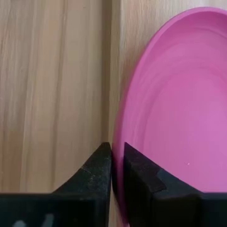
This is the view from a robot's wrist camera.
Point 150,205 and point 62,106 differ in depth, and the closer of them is point 150,205.
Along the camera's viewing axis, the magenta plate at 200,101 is 171 mm out.
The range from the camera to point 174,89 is 158 mm.
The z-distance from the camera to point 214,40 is 174 mm.
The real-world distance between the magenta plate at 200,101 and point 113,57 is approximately 79 mm.
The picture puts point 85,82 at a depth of 160 mm.
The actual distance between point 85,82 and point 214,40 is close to 111 mm.
